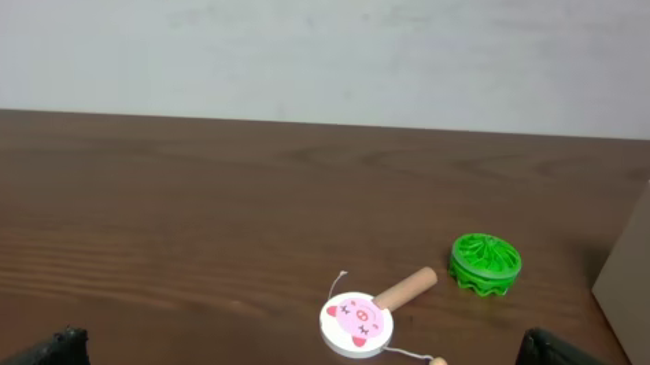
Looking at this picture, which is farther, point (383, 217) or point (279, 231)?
point (383, 217)

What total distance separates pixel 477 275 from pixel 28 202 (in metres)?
0.41

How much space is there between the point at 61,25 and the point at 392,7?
41.7 centimetres

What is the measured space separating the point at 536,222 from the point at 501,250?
10.4 cm

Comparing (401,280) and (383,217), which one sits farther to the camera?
(383,217)

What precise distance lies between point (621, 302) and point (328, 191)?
262 millimetres

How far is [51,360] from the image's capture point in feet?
0.26

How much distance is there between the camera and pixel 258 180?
47.6 cm

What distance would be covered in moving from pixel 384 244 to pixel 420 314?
82mm

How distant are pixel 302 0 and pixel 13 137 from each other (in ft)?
1.30

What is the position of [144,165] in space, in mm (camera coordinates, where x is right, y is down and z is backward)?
(-204, -19, -493)

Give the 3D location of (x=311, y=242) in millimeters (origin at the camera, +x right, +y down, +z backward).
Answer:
(-12, 53, -392)

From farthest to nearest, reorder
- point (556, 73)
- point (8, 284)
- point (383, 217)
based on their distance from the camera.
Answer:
point (556, 73)
point (383, 217)
point (8, 284)

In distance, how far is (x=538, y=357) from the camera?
84 mm

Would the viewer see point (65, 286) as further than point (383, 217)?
No

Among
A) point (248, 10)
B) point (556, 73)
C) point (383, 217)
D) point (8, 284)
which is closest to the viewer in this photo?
point (8, 284)

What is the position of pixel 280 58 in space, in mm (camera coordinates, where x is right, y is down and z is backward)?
(-58, -158, -570)

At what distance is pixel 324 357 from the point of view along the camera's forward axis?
28.7cm

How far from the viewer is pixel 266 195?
45.3 centimetres

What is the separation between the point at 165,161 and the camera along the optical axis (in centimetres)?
50.2

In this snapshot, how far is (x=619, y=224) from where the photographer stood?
44.4cm

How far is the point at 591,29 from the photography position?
1.799 feet

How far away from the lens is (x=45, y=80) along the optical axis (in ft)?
1.93
